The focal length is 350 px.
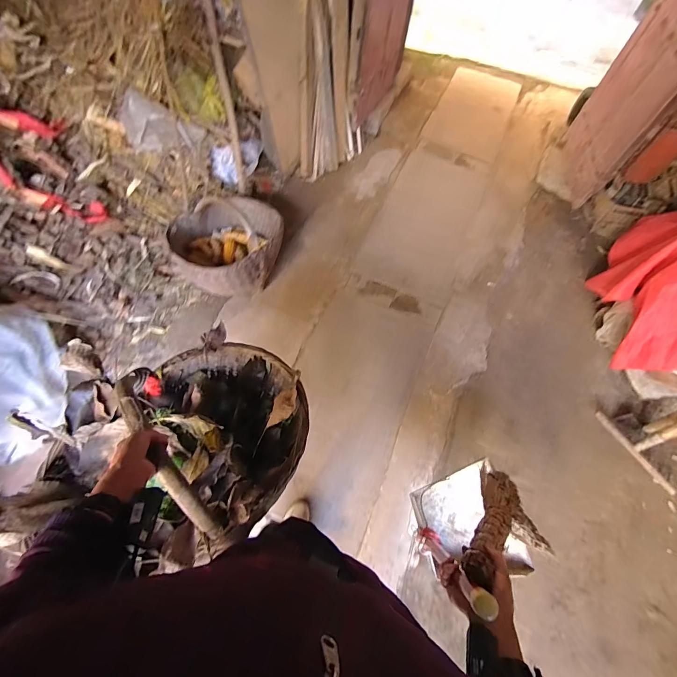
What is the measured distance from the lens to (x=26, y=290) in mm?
1266

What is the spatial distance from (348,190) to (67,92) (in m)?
1.211

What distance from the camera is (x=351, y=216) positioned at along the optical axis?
5.602 feet

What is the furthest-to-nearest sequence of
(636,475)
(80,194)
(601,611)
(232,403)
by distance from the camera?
1. (80,194)
2. (636,475)
3. (601,611)
4. (232,403)

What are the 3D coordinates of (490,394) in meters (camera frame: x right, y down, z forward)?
(0.622, 0.228, 1.430)

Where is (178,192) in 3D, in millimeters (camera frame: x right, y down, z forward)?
(-735, -670, 1611)

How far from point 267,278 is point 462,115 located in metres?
1.554

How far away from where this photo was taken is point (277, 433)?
2.730 ft

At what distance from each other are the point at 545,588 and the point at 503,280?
47.21 inches

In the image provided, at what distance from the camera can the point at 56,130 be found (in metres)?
1.373

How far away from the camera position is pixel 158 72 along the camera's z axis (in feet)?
4.539

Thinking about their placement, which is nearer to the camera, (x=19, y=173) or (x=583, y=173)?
(x=19, y=173)

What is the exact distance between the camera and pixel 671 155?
153.4 centimetres

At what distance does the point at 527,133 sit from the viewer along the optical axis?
1982 millimetres

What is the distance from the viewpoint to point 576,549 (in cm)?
115.4

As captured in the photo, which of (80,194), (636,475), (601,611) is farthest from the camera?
(80,194)

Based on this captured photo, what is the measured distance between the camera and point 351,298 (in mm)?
1521

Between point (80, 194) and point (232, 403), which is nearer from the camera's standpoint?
point (232, 403)

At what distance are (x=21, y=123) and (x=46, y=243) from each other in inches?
17.59

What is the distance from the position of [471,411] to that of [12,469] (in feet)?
5.499

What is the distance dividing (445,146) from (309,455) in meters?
1.743

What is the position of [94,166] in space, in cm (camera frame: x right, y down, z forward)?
(-101.0, -71.2, 144.9)
